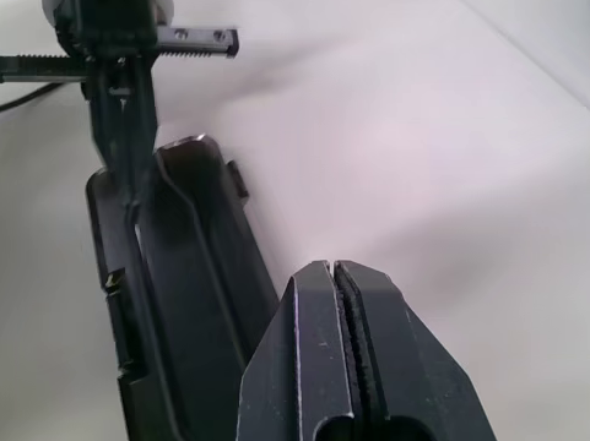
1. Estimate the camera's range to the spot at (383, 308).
73 mm
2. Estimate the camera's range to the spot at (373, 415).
60 mm
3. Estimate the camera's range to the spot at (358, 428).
60 mm
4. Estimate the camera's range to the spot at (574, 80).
328 mm
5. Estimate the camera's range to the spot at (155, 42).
241 mm
